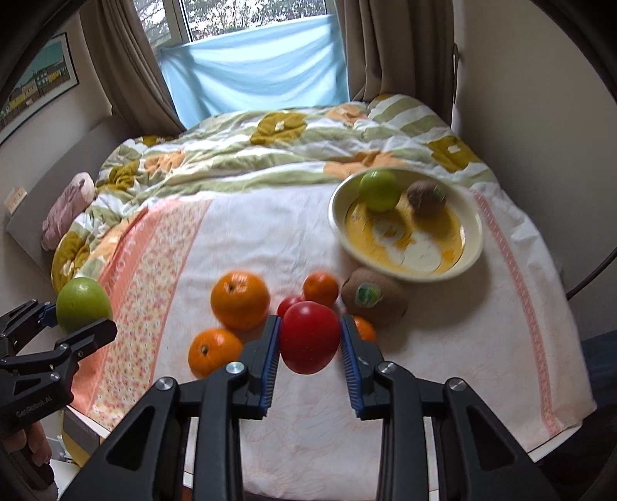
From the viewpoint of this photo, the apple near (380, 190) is 27.6cm away.
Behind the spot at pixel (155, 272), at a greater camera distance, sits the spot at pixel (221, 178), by 47.3cm.
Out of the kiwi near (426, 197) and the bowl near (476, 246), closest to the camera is the bowl.
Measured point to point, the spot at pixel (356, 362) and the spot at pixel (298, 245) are 22.2cm apart.
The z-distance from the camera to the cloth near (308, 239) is 30.0cm.
